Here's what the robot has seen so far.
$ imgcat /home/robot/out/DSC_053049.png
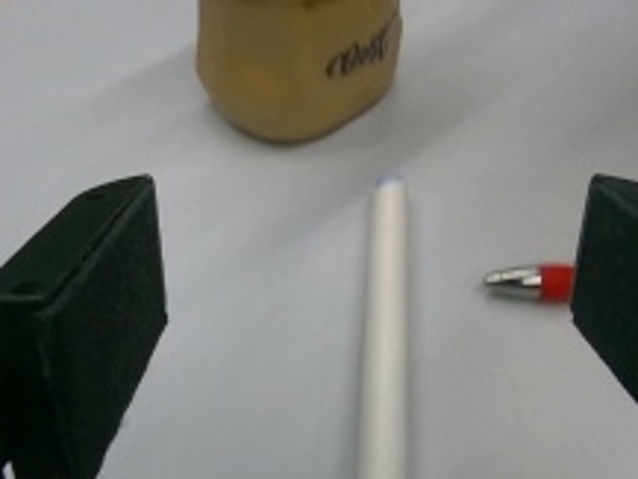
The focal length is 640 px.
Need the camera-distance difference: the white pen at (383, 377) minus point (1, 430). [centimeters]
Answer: Around 10.6 centimeters.
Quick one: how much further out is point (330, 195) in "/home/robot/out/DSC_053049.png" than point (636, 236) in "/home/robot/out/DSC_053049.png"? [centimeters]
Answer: Around 14.5 centimeters.
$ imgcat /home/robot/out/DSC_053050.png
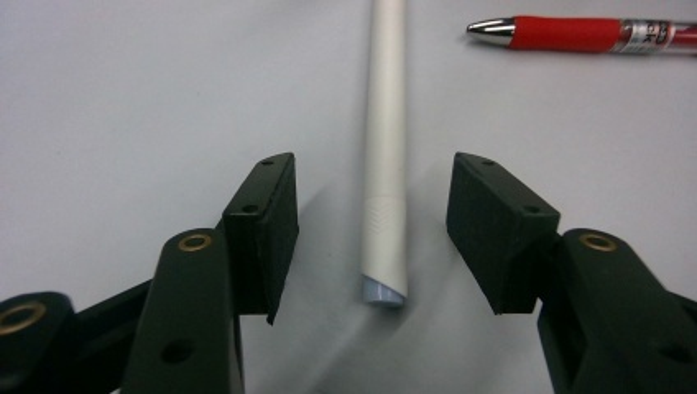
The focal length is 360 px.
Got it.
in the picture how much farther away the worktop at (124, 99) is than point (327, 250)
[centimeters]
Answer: Around 2.4 centimeters.
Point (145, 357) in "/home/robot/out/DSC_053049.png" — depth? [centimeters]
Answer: Around 10.0 centimeters.
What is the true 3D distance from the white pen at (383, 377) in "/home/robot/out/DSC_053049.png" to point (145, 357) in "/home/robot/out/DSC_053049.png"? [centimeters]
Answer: Around 9.4 centimeters.
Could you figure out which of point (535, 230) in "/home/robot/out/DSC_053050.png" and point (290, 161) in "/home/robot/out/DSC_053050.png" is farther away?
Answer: Point (290, 161) in "/home/robot/out/DSC_053050.png".
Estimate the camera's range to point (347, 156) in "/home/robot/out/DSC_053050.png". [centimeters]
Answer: Around 11.9 centimeters.
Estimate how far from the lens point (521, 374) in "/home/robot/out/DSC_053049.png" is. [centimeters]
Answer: Around 18.3 centimeters.
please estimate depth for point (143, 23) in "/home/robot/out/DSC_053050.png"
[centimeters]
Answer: Around 14.6 centimeters.
